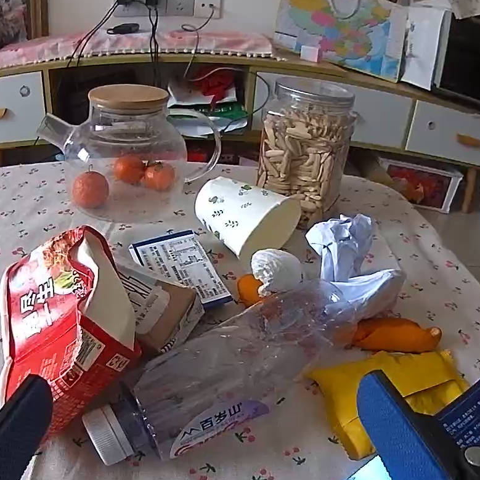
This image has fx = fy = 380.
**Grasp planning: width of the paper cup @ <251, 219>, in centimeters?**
The paper cup @ <251, 219>: about 6.4 centimeters.

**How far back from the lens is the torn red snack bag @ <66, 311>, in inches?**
Somewhere near 7.4 inches.

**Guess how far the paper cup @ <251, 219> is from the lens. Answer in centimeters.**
Approximately 32.5 centimeters.

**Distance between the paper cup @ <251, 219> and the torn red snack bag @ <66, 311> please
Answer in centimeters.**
Looks like 18.9 centimeters.

